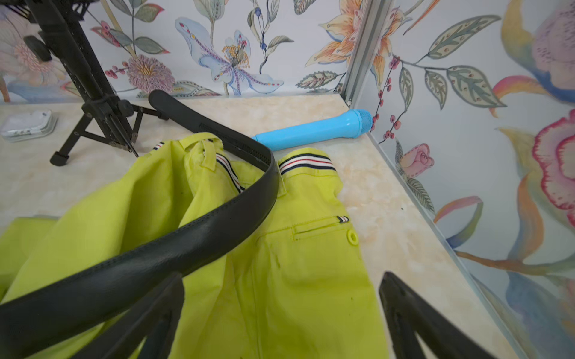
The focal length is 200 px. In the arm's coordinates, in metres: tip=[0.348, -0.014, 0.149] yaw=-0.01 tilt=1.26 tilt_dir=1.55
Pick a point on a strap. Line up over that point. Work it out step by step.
Strap: pixel (51, 314)
Going straight down, the gripper lands at: (274, 333)
Error right in the picture ≈ -0.131 m
Error up in the picture ≈ -0.005 m, ignoring height (the point only appears above the landing spot because of the viewpoint)
Picture right, in the arm's axes = (cos(yaw), sin(yaw)) = (cos(-0.01), sin(-0.01)) = (1.000, -0.010)
Picture up, in the arm's axes = (-sin(yaw), cos(yaw)) = (0.010, 1.000)
Move = error right × picture right + error up × picture up = -0.131 × (1.000, -0.010) + (-0.005) × (0.010, 1.000) = (-0.131, -0.004) m
New position = tip + move = (0.348, -0.014) + (-0.131, -0.004) = (0.217, -0.018) m
Distance to move = √((-0.131)² + (-0.004)²) = 0.131 m
Lined up already (within 0.02 m)? 0.131 ≥ 0.02, so no
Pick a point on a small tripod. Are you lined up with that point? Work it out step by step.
Small tripod: pixel (58, 15)
Going straight down, the gripper lands at: (274, 333)
Error right in the picture ≈ -0.224 m
Error up in the picture ≈ 0.204 m
Picture right, in the arm's axes = (cos(yaw), sin(yaw)) = (cos(-0.01), sin(-0.01)) = (1.000, -0.010)
Picture up, in the arm's axes = (-sin(yaw), cos(yaw)) = (0.010, 1.000)
Move = error right × picture right + error up × picture up = -0.224 × (1.000, -0.010) + 0.204 × (0.010, 1.000) = (-0.222, 0.206) m
New position = tip + move = (0.348, -0.014) + (-0.222, 0.206) = (0.126, 0.192) m
Distance to move = √((-0.222)² + 0.206²) = 0.303 m
Lined up (within 0.02 m)? 0.303 ≥ 0.02, so no
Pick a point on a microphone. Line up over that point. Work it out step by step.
Microphone: pixel (352, 124)
Going straight down, the gripper lands at: (274, 333)
Error right in the picture ≈ 0.128 m
Error up in the picture ≈ 0.281 m
Picture right, in the arm's axes = (cos(yaw), sin(yaw)) = (cos(-0.01), sin(-0.01)) = (1.000, -0.010)
Picture up, in the arm's axes = (-sin(yaw), cos(yaw)) = (0.010, 1.000)
Move = error right × picture right + error up × picture up = 0.128 × (1.000, -0.010) + 0.281 × (0.010, 1.000) = (0.131, 0.280) m
New position = tip + move = (0.348, -0.014) + (0.131, 0.280) = (0.479, 0.266) m
Distance to move = √(0.131² + 0.280²) = 0.309 m
Lined up already (within 0.02 m)? 0.309 ≥ 0.02, so no
